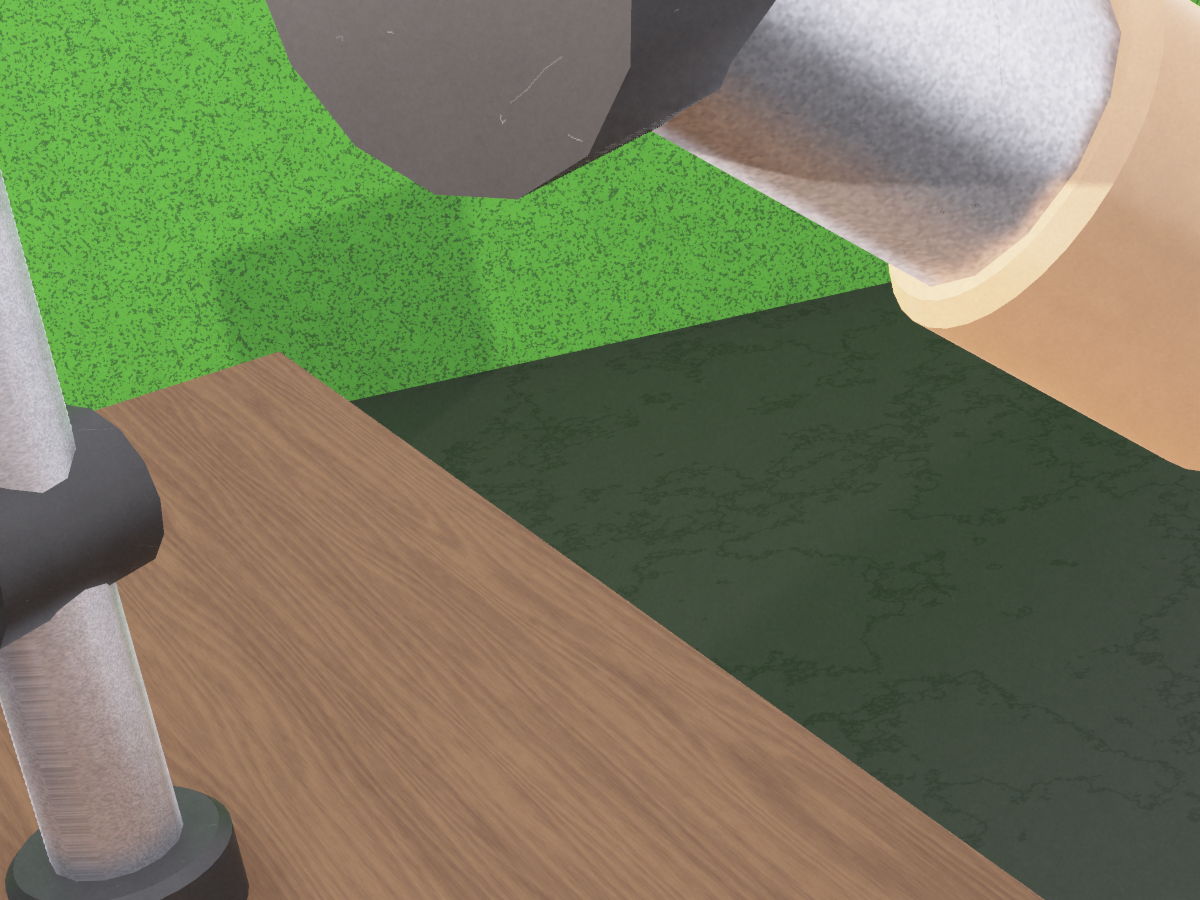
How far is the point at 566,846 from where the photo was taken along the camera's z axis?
80.9cm

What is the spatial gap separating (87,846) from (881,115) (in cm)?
55.8

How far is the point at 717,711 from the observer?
2.890 feet

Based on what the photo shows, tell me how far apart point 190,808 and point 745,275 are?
2.831m

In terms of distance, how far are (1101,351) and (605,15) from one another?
3.73 inches

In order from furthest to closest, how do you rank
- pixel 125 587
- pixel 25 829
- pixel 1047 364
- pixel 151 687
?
pixel 125 587
pixel 151 687
pixel 25 829
pixel 1047 364

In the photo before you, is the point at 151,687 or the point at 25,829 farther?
the point at 151,687

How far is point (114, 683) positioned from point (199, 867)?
75 mm

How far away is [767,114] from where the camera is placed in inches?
11.30

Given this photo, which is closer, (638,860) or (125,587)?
(638,860)

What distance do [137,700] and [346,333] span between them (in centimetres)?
275.3

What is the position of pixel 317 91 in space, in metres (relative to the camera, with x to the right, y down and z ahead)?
(-0.037, -0.047, 0.290)

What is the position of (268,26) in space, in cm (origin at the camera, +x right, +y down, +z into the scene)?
(-49.9, -63.7, 330.0)

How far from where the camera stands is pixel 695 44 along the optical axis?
0.874 feet

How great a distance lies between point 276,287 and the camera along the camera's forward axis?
3.447 m

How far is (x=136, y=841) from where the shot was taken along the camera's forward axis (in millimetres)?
773

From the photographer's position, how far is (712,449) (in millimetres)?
3117

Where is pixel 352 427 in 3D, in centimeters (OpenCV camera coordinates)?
(-13.9, -1.3, 123.5)

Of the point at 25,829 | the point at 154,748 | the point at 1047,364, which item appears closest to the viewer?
the point at 1047,364

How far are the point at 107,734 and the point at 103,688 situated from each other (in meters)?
0.017

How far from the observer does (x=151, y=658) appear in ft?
3.308

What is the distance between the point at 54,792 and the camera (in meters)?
0.761

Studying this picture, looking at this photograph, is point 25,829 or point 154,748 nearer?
point 154,748
